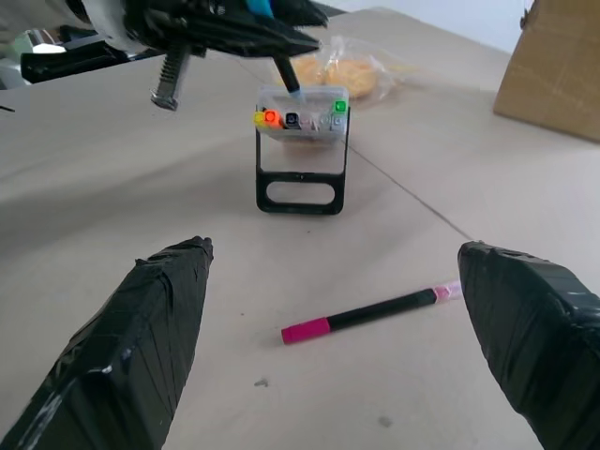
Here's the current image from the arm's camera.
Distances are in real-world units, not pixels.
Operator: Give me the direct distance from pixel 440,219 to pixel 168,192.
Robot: 0.25 m
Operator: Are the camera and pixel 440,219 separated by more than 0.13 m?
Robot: yes
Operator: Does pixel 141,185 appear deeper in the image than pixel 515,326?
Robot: yes
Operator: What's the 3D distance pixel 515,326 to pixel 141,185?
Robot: 0.35 m
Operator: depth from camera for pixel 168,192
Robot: 0.35 m
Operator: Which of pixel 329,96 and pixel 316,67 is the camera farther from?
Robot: pixel 316,67
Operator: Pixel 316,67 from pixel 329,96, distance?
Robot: 0.20 m
